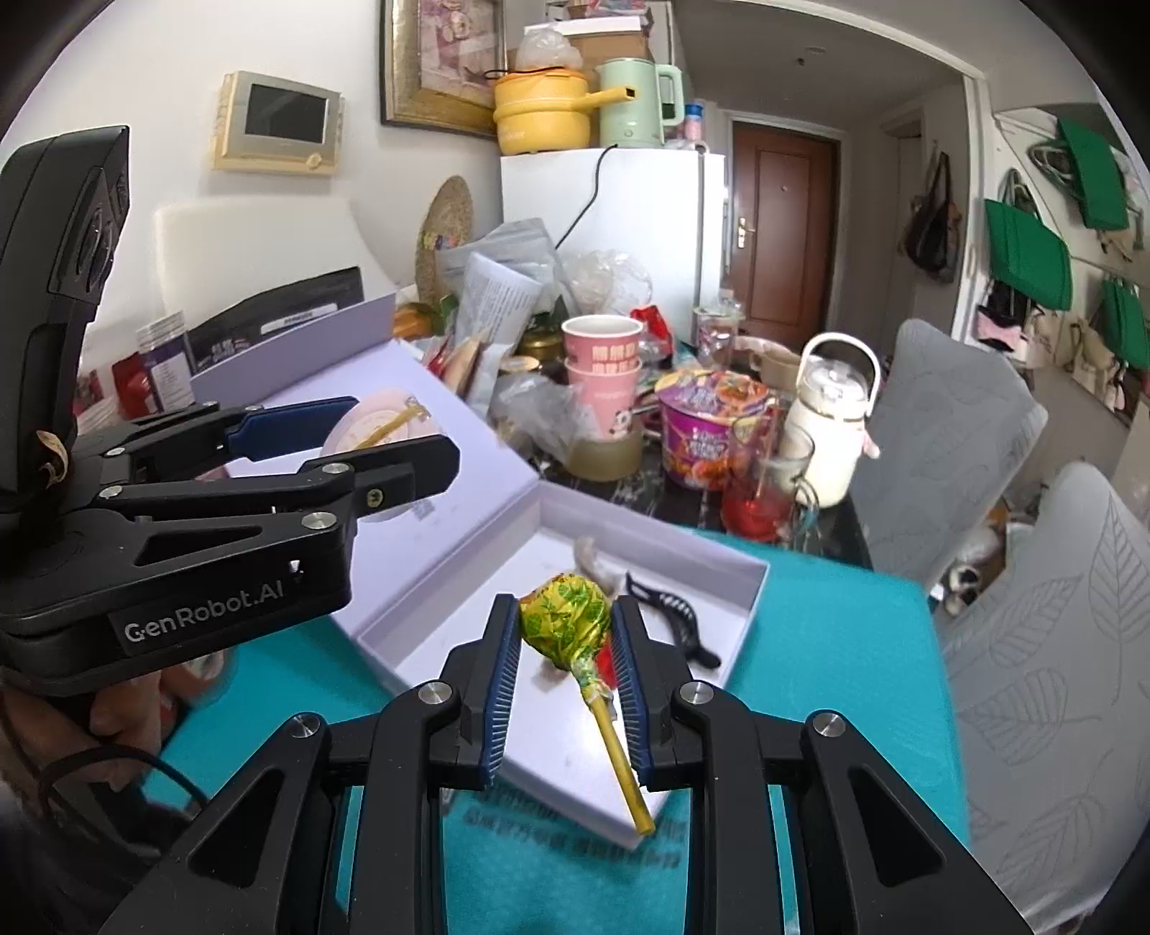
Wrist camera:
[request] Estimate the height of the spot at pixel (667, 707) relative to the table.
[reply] 21.7 centimetres
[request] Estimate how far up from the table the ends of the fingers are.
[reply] 18.4 centimetres
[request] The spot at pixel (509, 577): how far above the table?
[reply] 0.0 centimetres
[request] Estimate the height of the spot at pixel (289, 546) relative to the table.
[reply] 24.5 centimetres
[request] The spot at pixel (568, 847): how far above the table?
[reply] 0.0 centimetres
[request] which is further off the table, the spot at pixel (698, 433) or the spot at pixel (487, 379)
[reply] The spot at pixel (487, 379)
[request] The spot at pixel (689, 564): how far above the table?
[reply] 2.4 centimetres
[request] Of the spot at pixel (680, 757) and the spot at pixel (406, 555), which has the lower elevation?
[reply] The spot at pixel (406, 555)
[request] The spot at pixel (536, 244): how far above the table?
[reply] 23.2 centimetres
